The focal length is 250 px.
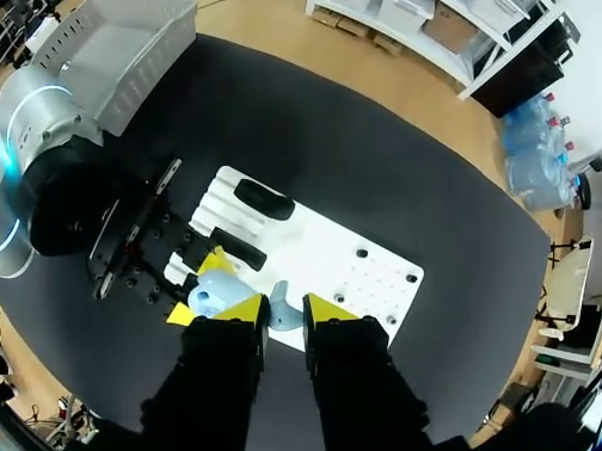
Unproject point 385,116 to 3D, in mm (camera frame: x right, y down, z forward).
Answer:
(125, -158, 332)

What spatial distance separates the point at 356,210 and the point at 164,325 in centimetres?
28.3

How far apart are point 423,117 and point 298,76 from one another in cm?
119.3

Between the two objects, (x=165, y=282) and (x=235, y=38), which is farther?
(x=235, y=38)

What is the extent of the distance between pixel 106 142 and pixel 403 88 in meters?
1.45

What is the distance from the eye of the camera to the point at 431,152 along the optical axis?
337 mm

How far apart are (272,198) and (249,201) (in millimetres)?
26

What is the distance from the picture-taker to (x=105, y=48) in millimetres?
288

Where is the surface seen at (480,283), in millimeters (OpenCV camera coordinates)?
(293, 101, 329)

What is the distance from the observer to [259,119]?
0.31m

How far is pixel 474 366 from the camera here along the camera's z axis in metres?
0.32

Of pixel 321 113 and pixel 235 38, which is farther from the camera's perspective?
pixel 235 38

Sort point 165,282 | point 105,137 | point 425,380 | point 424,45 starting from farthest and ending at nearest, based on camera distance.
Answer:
point 424,45, point 425,380, point 105,137, point 165,282

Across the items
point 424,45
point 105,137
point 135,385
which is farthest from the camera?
point 424,45

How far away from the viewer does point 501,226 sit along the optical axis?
0.34 metres

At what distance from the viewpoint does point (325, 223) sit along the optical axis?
29.9 cm

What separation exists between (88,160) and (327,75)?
1229 millimetres

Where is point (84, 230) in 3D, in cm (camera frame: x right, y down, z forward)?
(-14.1, 0.7, 12.0)

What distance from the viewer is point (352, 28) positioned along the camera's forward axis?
117.3 centimetres

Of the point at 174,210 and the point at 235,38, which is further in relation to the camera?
the point at 235,38

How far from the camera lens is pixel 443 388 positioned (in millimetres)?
307

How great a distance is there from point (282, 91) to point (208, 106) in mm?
105

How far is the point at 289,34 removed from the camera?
1.17 meters
